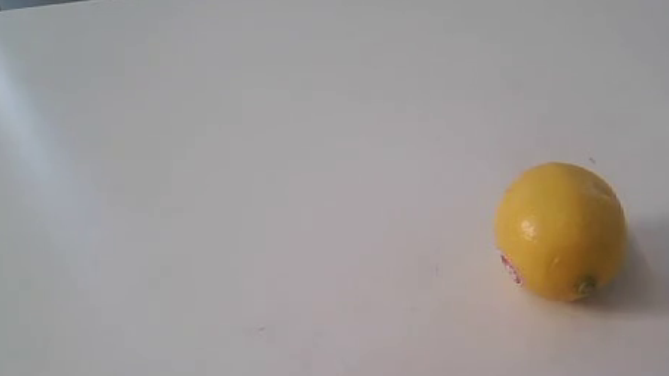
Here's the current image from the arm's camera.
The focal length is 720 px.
Q: The lemon less wide than 0.13 metres?
(A) Yes (B) No
A: A
